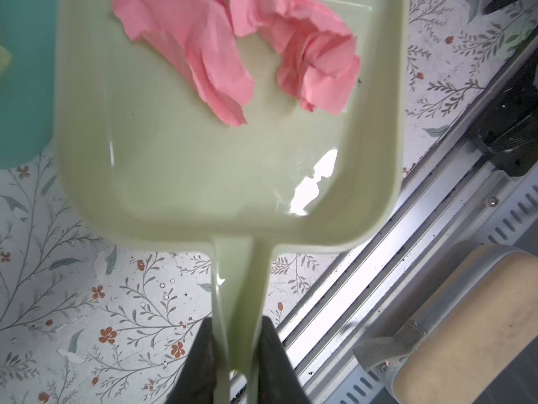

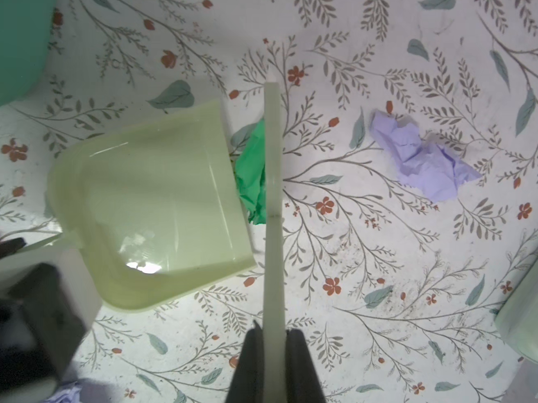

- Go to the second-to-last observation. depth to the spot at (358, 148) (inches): 4.2
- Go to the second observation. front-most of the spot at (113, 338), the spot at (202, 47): spot at (202, 47)
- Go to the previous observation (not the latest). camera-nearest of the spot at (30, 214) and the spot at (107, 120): spot at (107, 120)
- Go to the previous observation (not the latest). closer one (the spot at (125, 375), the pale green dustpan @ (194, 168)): pale green dustpan @ (194, 168)
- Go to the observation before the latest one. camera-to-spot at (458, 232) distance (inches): 10.9
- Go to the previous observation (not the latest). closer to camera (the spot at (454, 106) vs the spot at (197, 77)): spot at (197, 77)
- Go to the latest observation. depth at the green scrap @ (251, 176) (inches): 8.7
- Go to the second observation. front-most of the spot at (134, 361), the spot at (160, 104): spot at (160, 104)
